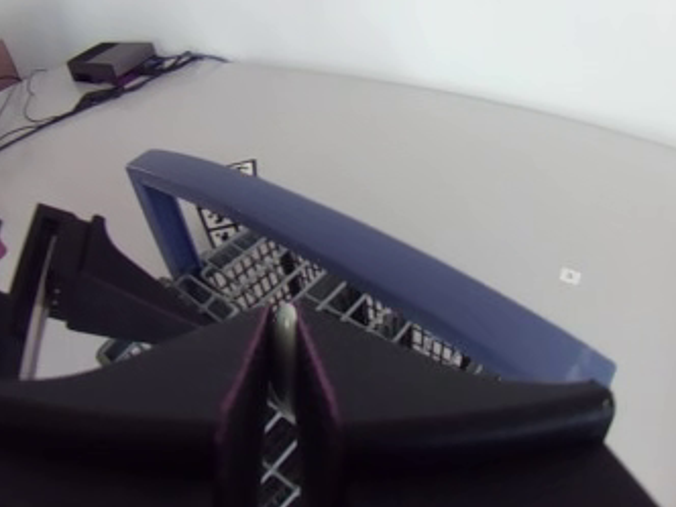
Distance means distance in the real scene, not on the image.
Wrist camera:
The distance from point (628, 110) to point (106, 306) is 0.606 m.
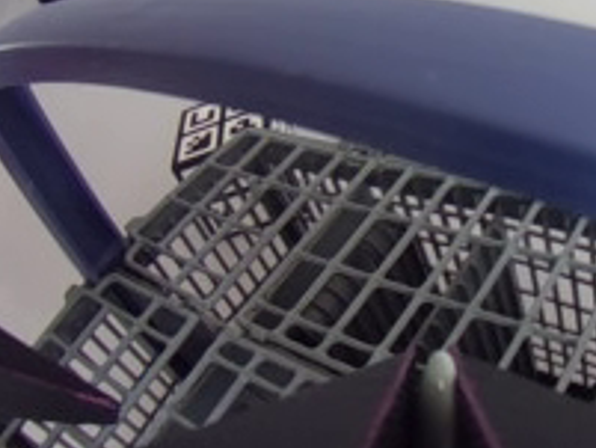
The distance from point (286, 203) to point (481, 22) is 0.160 m.
